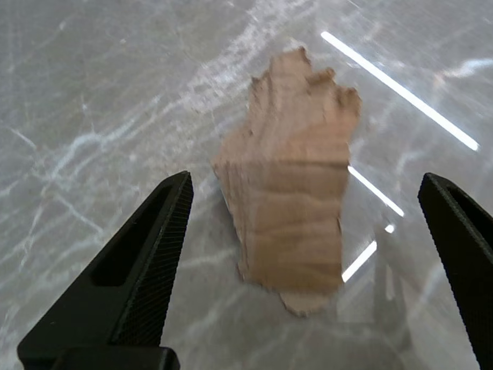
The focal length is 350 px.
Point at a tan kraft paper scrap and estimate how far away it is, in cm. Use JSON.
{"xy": [291, 183], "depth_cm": 13.6}
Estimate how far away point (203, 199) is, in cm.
15.8
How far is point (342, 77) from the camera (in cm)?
17.5
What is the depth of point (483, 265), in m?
0.09
